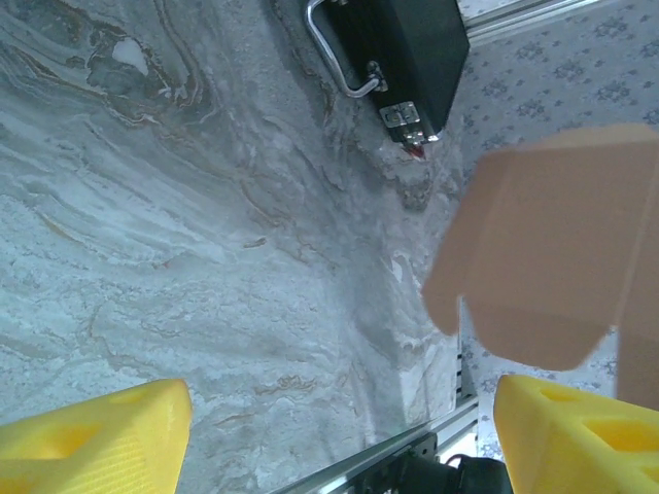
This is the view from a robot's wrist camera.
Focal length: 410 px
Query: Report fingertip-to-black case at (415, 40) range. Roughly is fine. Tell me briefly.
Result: Distance from the fingertips to the black case at (415, 40): 410mm.
